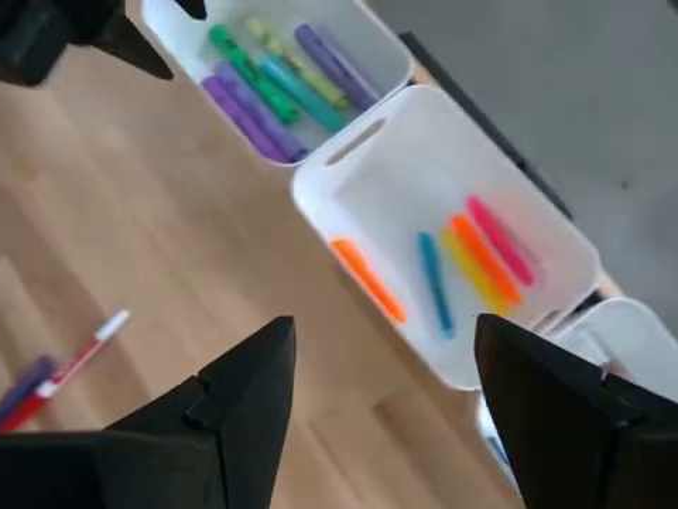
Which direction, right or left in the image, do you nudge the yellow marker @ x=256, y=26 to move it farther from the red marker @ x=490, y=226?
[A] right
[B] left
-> B
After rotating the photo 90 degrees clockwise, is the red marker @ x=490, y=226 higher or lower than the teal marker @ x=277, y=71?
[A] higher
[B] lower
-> B
